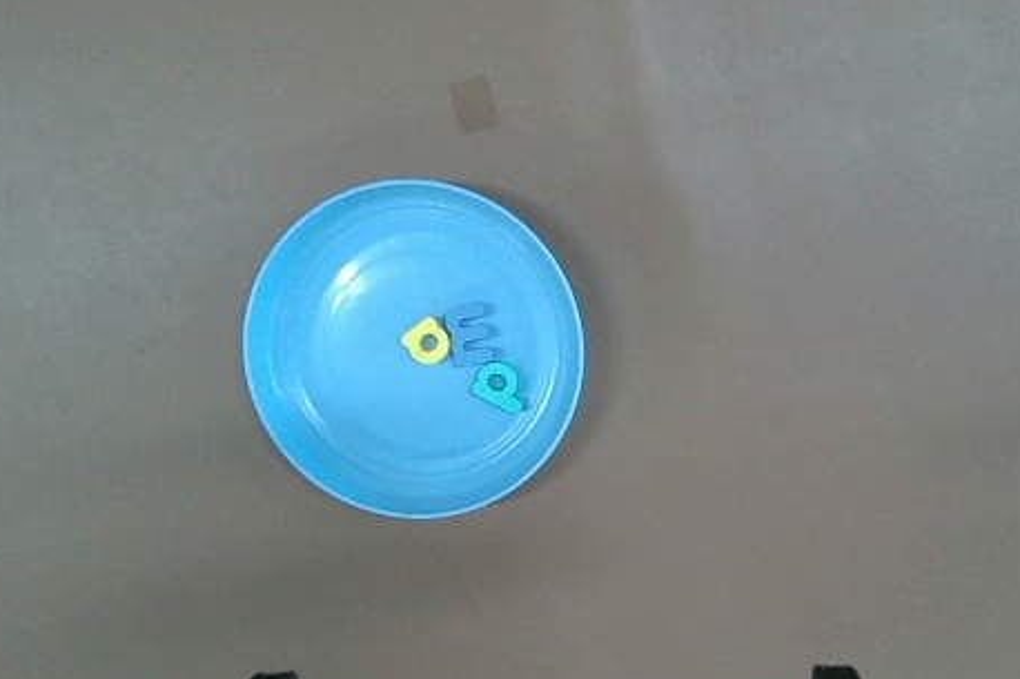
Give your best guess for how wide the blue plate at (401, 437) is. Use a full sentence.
The span of the blue plate at (401, 437) from edge to edge is 19.8 cm.
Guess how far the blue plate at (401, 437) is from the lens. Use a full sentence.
The distance between the lens and the blue plate at (401, 437) is 52.7 cm.
